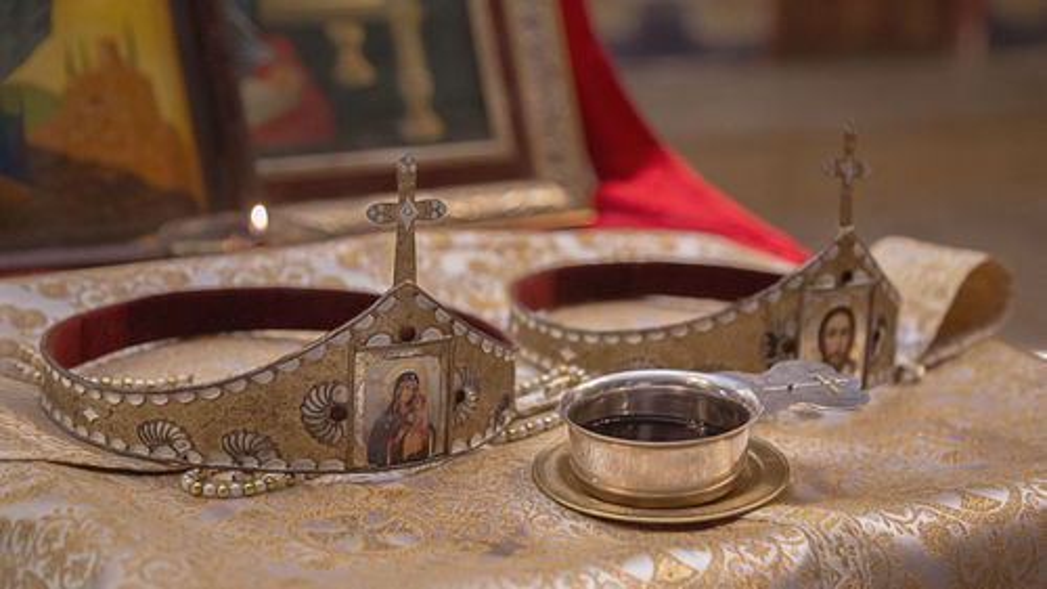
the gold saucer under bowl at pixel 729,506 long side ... 105 millimetres
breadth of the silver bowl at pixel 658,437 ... 74 millimetres
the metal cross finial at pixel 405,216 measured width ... 30 millimetres
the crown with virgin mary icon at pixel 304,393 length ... 198 millimetres
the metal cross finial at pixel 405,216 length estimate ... 52 millimetres
